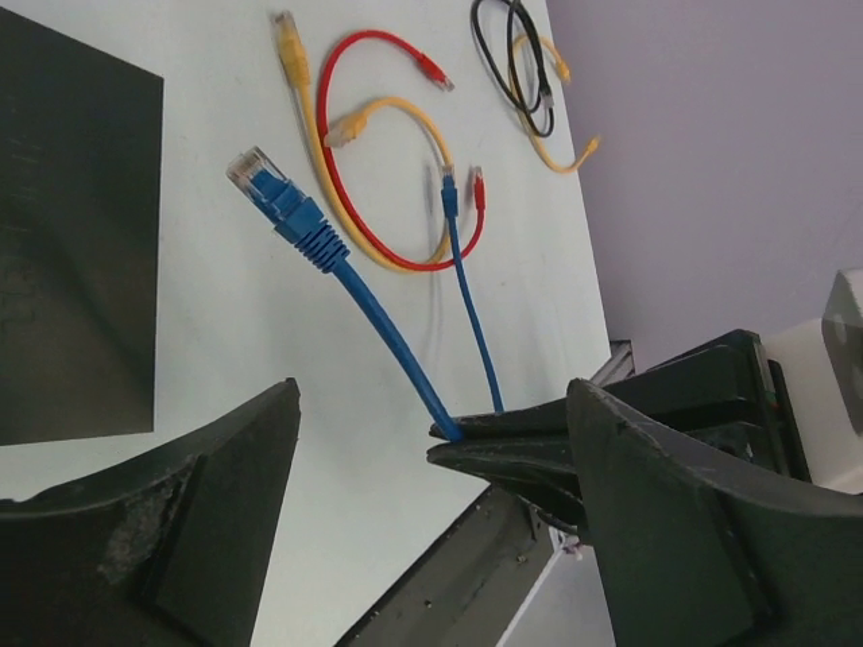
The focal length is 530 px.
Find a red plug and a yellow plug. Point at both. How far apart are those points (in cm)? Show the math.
Red plug: pixel (429, 68), depth ≈ 43.9 cm
Yellow plug: pixel (291, 53), depth ≈ 31.8 cm
Gap in the image plane ≈ 9.6 cm
Depth gap = 43.9 - 31.8 = 12.1 cm
Straight-line distance = √(gap in the image plane² + depth gap²) = √(9.6² + 12.1²) = 15.4 cm
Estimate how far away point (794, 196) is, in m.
0.652
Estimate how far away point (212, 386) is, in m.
0.270
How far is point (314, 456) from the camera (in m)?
0.318
